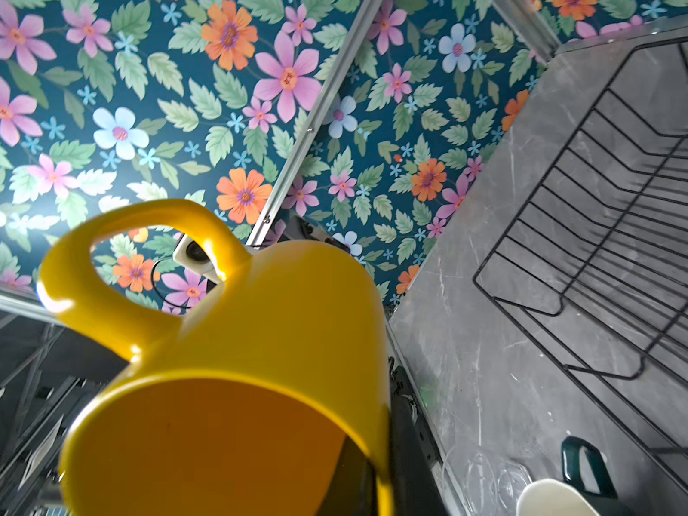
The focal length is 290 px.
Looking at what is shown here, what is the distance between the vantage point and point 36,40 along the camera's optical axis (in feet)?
1.79

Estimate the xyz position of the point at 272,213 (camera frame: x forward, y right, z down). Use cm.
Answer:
(67.3, -15.2, -9.4)

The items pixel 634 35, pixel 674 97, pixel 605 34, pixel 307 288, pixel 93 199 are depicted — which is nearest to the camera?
pixel 307 288

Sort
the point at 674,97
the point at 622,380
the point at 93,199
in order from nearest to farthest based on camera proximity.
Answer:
the point at 622,380
the point at 674,97
the point at 93,199

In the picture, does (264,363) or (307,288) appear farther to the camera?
(307,288)

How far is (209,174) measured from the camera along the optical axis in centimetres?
65.7

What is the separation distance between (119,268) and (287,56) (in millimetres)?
567

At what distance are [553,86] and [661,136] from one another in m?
0.28

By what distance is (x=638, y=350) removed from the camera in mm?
281

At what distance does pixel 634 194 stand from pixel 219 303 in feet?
1.66

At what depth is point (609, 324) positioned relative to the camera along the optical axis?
324 mm

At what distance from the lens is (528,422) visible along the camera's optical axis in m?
0.37

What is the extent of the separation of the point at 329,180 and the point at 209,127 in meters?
0.26

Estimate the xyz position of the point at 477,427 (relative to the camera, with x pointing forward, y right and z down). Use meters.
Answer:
(0.438, 0.212, 0.248)

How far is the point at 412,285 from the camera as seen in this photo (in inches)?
28.87

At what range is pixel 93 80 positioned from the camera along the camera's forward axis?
1.883 ft

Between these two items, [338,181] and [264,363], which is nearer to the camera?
[264,363]

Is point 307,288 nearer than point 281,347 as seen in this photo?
No

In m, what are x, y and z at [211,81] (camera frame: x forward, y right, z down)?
(0.591, -0.253, -0.323)

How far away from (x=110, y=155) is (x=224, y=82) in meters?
0.26

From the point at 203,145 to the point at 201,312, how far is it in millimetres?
641

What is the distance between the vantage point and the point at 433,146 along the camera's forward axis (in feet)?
2.27

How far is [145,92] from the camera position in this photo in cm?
58.9
